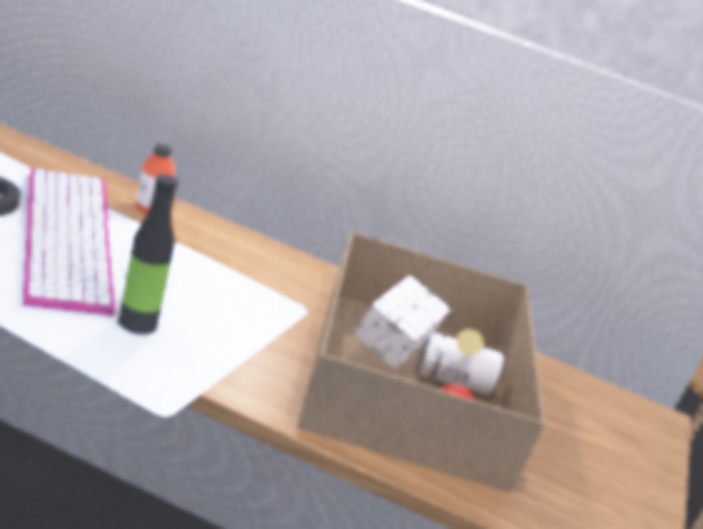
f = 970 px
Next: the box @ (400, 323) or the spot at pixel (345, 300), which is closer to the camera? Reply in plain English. The box @ (400, 323), it seems.
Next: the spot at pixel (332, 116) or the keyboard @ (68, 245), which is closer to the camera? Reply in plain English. The keyboard @ (68, 245), it seems.
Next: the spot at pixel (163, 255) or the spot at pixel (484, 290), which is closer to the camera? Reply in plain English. The spot at pixel (163, 255), it seems.
